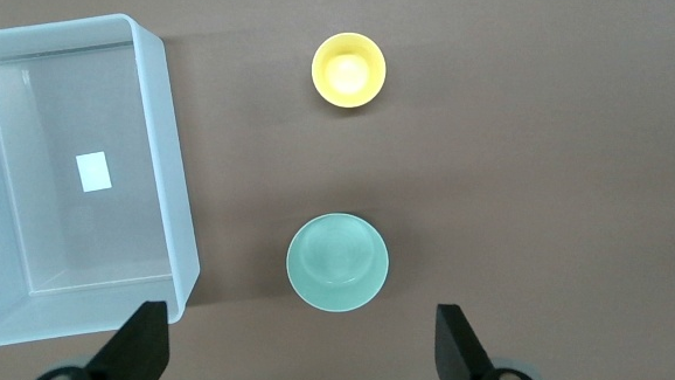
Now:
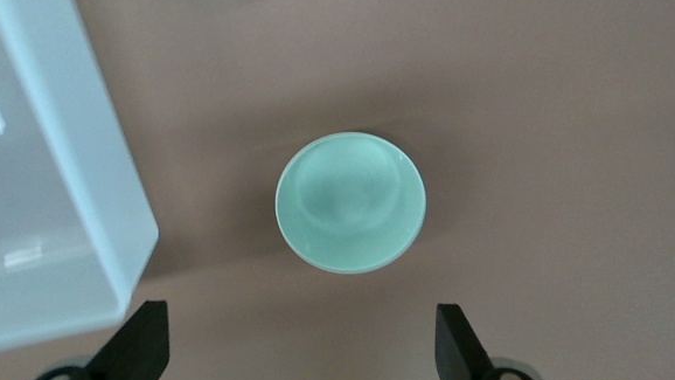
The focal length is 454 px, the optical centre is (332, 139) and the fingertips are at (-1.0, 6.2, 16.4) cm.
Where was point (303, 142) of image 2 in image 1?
[309, 217]
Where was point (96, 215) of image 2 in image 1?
[174, 250]
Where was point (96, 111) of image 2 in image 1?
[178, 182]
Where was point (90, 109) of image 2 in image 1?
[176, 180]
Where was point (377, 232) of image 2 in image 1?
[355, 286]
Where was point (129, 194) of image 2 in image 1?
[188, 241]
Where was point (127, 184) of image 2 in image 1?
[188, 233]
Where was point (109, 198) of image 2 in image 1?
[180, 241]
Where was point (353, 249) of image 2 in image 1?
[336, 297]
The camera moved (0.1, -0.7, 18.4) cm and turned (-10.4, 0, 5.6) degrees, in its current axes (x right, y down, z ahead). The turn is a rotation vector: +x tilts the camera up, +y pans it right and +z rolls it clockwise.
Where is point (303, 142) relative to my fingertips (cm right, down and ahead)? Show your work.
Match in image 1: (309, 217)
Lens distortion: small
Without the rotation = (309, 217) rotated by (10.4, 0, -5.6) degrees = (313, 136)
Shift in x = 313 - 303 = 10 px
Pixels from centre = 313 - 332 = -19 px
Depth = (focal length * move right - pixels from centre * move ahead) / shift = (454 * 0.1 - (-19) * 18.4) / 10 = (45.4 - (-349.6)) / 10 = 395 / 10 = 39.5 cm
Right of the camera = (x - centre x) * depth / focal length = (303 - 332) * 39.5 / 454 = -2.5 cm
Down from the camera = (y - centre y) * depth / focal length = (142 - 139) * 39.5 / 454 = 0.3 cm
Offset = (right, down, depth) - fingertips = (-2.5, 0.3, 39.5) - (-1.0, 6.2, 16.4) = (-1.5, -5.9, 23.1) cm
Between the fingers? no
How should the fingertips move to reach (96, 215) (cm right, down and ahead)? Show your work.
Match in image 1: (174, 250)
Lens distortion: small
Without the rotation = (174, 250) rotated by (10.4, 0, -5.6) degrees = (186, 180)
Shift in x = 186 - 96 = 90 px
Pixels from centre = 186 - 332 = -146 px
Depth = (focal length * move right - pixels from centre * move ahead) / shift = (454 * 0.1 - (-146) * 18.4) / 90 = (45.4 - (-2686.4)) / 90 = 2731.8 / 90 = 30.4 cm
Right of the camera: about -16.0 cm
Down from the camera: about 5.1 cm
Offset = (right, down, depth) - fingertips = (-16.0, 5.1, 30.4) - (-1.0, 6.2, 16.4) = (-15.0, -1.1, 14.0) cm
Between the fingers? no
